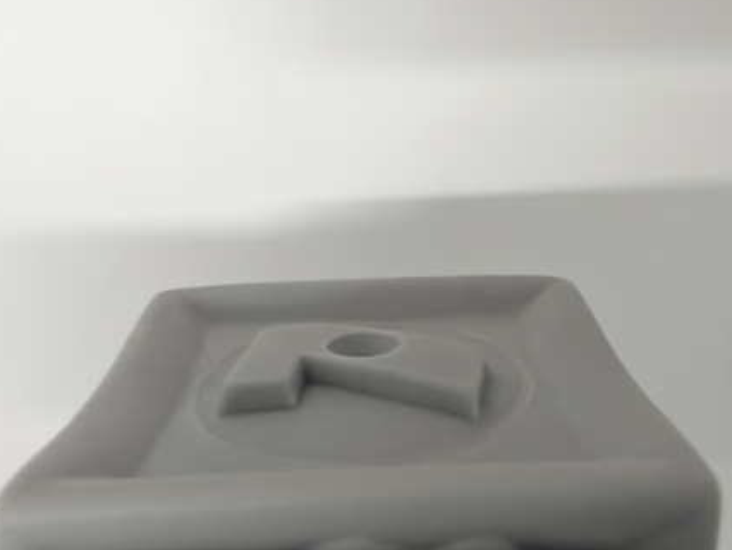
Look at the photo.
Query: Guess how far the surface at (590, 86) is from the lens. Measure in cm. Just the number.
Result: 15.5
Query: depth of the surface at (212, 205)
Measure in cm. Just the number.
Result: 16.2
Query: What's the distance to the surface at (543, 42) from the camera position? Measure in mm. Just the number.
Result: 153
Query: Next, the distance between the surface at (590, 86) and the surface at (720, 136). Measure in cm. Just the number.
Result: 2.6
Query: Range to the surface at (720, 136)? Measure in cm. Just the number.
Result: 15.6
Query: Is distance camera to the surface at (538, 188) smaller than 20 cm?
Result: Yep.
